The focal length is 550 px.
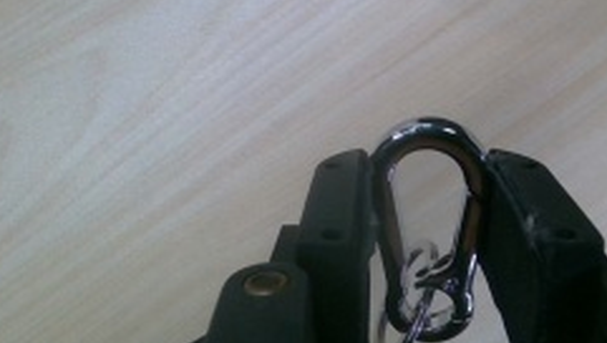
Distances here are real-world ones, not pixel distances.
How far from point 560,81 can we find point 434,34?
5.3 centimetres

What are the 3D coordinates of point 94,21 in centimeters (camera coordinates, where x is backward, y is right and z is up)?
(-20.1, -7.2, 5.3)

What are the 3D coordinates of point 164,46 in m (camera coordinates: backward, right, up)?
(-0.202, -0.048, 0.044)

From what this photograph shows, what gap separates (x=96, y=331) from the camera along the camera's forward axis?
0.718 ft

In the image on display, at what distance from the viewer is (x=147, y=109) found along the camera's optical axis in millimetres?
206

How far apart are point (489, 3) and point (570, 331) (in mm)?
155

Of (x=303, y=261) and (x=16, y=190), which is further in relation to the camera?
(x=16, y=190)

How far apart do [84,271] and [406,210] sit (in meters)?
0.12

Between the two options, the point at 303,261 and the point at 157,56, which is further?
the point at 157,56

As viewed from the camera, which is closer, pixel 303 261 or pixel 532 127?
pixel 303 261

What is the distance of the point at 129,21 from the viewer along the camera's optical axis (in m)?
0.20

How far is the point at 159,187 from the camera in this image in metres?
0.21

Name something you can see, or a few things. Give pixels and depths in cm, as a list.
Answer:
- silver carabiner [429, 225]: 21.0 cm

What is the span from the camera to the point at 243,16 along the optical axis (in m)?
0.20

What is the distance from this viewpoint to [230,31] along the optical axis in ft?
0.66

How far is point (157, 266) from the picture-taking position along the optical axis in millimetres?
214

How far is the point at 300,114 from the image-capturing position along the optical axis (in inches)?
8.06

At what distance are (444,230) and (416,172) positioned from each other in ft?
0.09
